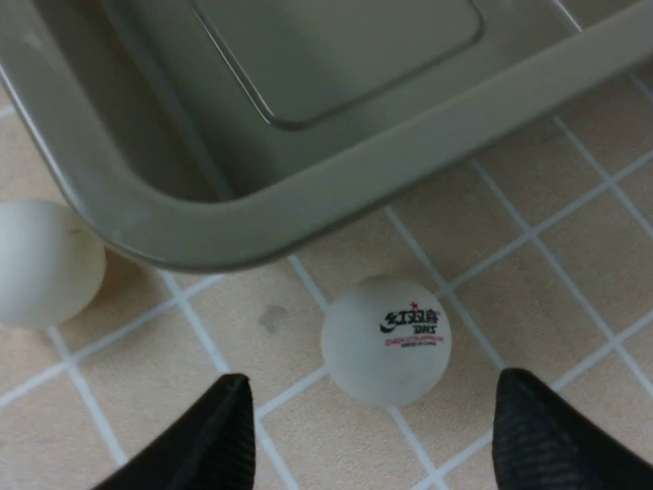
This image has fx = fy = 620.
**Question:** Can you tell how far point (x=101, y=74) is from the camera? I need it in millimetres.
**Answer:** about 168 millimetres

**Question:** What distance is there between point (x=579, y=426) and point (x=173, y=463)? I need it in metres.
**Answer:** about 0.06 metres

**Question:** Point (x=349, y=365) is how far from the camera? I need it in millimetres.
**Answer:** about 179 millimetres

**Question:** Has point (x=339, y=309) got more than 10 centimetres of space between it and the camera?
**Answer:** yes

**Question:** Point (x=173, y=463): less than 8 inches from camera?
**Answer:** yes

